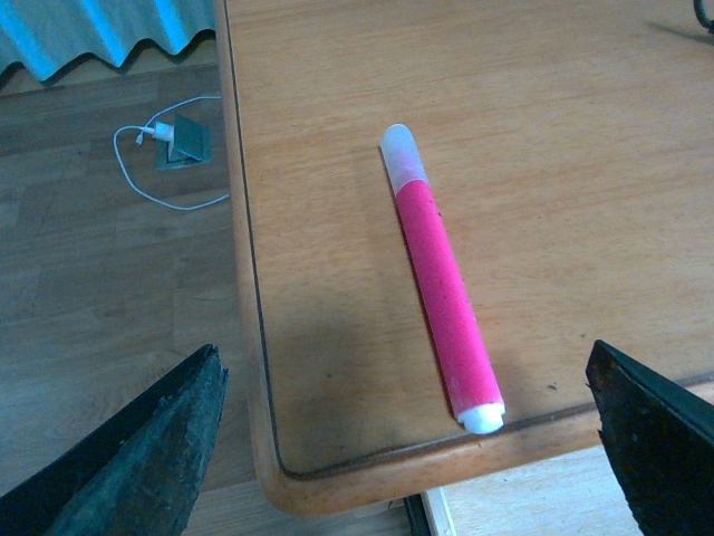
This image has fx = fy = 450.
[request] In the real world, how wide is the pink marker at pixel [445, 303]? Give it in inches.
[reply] roughly 0.6 in
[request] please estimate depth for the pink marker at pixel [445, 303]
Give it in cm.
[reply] roughly 15.0 cm
